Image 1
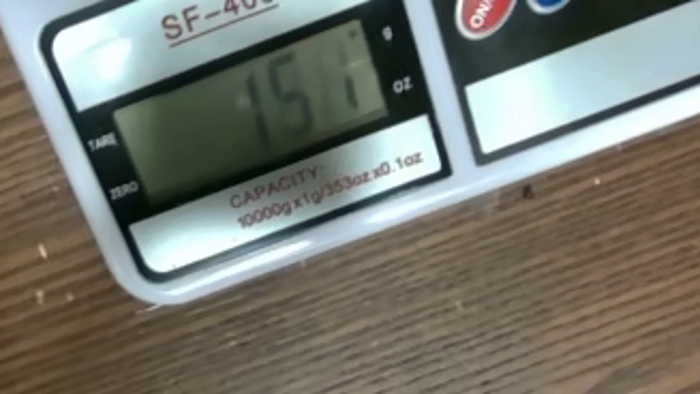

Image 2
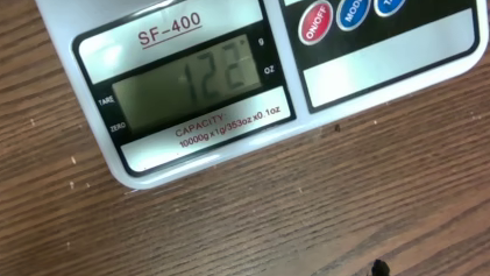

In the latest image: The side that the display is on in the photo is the left.
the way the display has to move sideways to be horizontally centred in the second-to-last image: right.
